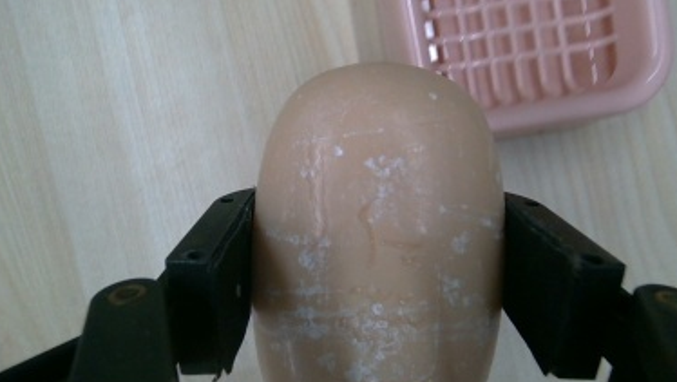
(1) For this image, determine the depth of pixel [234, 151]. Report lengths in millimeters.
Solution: 157 mm
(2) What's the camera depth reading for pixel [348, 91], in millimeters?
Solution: 74 mm
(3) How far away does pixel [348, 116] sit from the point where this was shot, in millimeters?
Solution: 72 mm
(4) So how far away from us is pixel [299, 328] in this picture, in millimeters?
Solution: 72 mm
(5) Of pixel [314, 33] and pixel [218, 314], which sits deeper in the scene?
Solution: pixel [314, 33]
